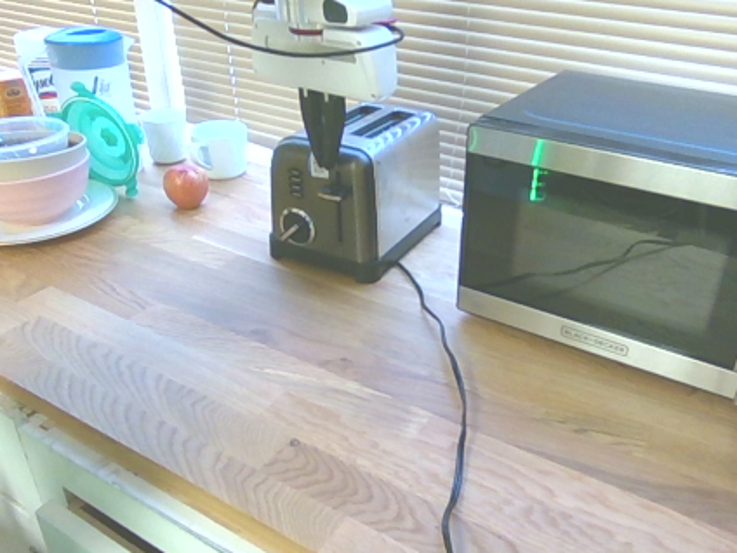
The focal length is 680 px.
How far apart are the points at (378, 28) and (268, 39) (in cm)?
15.6
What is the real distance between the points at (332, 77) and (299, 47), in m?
0.056
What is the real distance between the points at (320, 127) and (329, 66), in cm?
8.6
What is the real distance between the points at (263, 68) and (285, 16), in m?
0.106
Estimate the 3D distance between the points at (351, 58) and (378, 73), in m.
0.040
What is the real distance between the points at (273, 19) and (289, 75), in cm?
6.2
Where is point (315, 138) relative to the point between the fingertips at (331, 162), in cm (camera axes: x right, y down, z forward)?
-1.7, -2.6, -1.8
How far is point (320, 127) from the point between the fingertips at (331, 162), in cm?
4.6
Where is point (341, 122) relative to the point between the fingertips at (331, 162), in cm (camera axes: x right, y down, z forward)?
1.6, -4.0, -3.8
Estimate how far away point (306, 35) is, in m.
0.732
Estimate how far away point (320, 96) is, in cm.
79.7
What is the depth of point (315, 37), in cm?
73.1
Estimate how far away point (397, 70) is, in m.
0.728
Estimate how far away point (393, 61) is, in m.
0.720
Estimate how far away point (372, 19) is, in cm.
69.3
